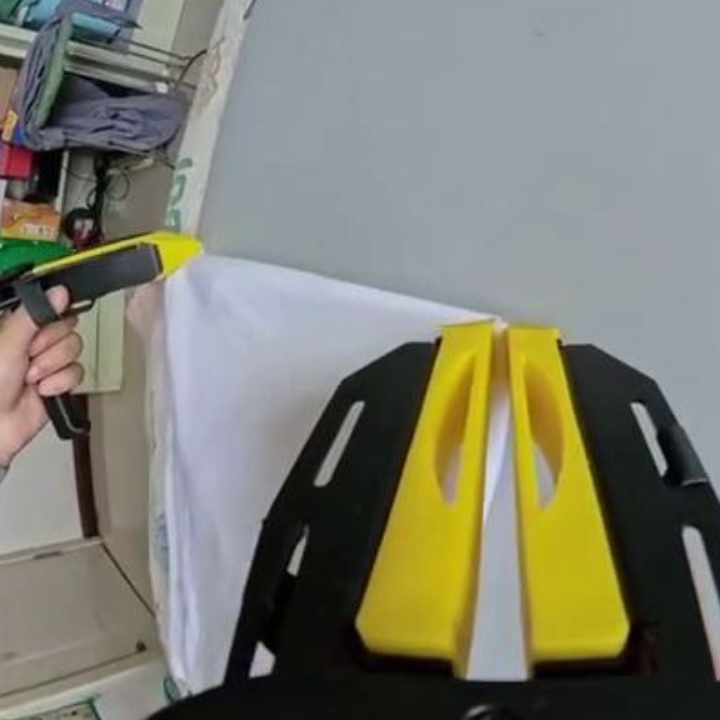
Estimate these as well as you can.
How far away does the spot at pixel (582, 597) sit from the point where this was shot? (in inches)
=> About 2.4 in.
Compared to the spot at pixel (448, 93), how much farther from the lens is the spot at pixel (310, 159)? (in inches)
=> About 2.6 in.
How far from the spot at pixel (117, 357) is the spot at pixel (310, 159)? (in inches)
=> About 74.7 in.
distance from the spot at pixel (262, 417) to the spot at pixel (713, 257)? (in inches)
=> About 8.9 in.
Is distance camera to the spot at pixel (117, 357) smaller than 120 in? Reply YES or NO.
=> YES.
